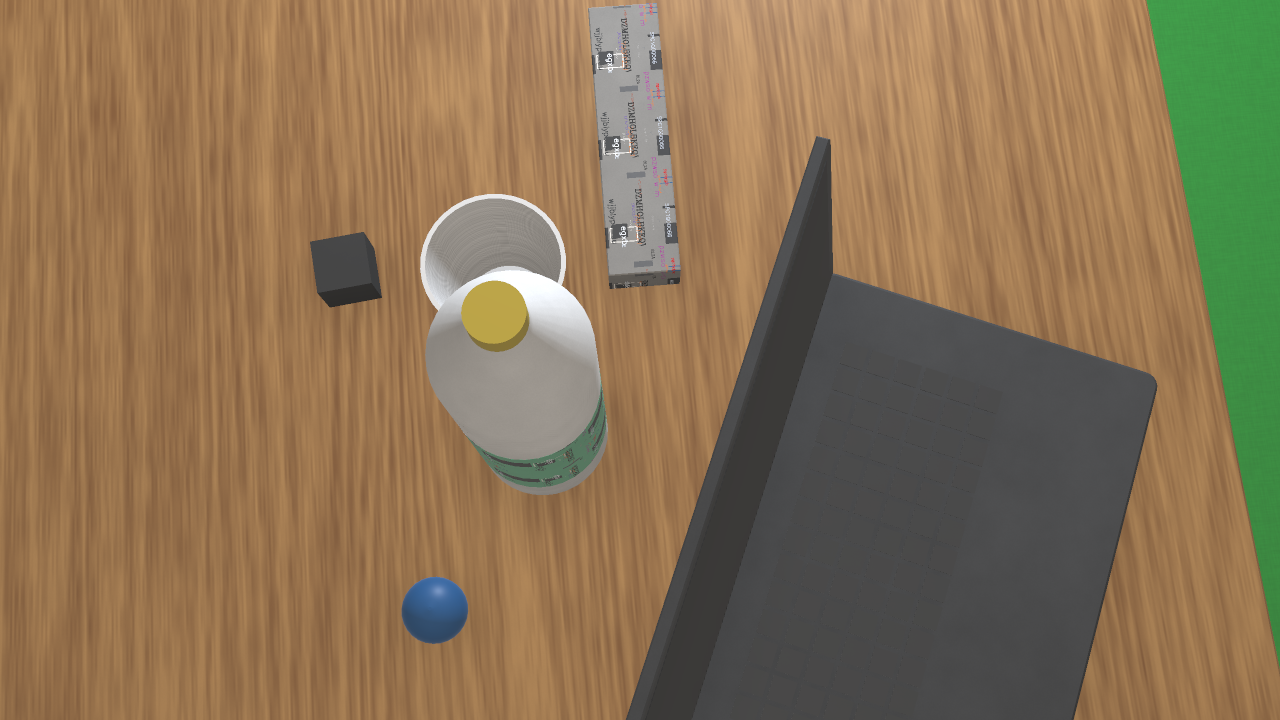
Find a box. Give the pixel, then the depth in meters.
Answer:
(634, 147), 0.924 meters

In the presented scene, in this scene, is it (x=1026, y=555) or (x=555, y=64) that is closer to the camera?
(x=1026, y=555)

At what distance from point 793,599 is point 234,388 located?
40.8 cm

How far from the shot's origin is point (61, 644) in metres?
0.880

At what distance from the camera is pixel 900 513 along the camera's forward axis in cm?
88.5

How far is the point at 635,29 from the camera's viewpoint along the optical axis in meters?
0.944

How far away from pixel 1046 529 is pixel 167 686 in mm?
589

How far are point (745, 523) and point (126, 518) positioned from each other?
418 millimetres

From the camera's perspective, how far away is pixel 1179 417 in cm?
91.3

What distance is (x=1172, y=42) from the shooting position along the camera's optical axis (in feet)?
5.681

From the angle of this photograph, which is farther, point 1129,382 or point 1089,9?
point 1089,9

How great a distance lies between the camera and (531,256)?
2.982 feet

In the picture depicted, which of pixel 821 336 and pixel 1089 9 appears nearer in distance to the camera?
pixel 821 336

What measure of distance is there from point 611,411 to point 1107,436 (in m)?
0.336

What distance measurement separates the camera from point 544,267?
0.906m

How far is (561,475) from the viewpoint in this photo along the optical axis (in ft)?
2.737

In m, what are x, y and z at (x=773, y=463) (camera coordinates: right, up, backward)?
(0.090, -0.070, -0.894)

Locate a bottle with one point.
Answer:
(521, 379)

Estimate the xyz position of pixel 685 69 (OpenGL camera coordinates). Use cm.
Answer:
(3.3, 21.2, -97.3)
